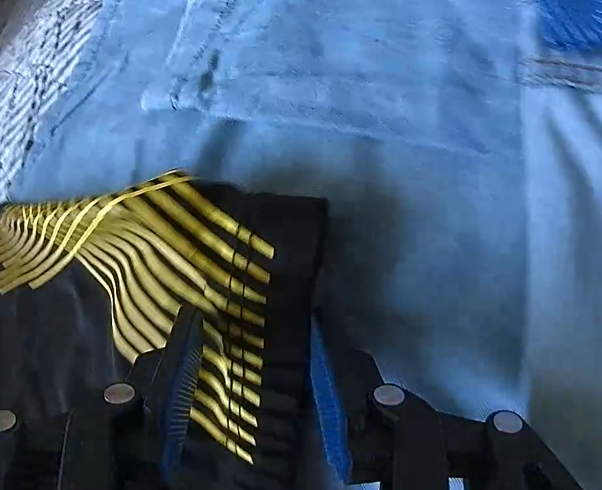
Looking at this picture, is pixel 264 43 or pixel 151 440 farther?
pixel 264 43

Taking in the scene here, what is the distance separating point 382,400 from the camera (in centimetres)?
7.8

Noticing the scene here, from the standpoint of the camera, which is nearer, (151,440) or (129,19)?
(151,440)

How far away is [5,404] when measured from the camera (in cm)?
18.9

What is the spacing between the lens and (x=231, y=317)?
0.120 meters

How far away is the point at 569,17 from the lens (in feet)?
0.304

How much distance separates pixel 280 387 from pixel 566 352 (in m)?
0.082

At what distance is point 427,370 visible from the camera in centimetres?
10.9

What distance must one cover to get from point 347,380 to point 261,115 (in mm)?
111

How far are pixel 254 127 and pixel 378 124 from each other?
5.2 centimetres

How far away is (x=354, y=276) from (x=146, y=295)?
0.072 metres

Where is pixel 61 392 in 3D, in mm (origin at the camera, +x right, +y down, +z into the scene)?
(-119, 78, 170)

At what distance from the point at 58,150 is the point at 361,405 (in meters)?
0.258

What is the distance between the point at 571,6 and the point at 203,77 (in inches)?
6.33

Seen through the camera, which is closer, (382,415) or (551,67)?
(382,415)

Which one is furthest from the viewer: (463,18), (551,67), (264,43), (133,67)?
(133,67)

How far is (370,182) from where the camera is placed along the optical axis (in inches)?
5.21

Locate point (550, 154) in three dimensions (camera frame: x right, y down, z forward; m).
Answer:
(0.075, -0.025, 0.102)

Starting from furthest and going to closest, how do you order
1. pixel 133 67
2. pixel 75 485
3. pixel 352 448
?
pixel 133 67
pixel 352 448
pixel 75 485

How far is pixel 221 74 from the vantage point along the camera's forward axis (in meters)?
0.173

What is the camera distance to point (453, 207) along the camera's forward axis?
11.8cm

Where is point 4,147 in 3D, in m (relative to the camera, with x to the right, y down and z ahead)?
(-0.298, -0.096, 0.320)

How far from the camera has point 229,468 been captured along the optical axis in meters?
0.116
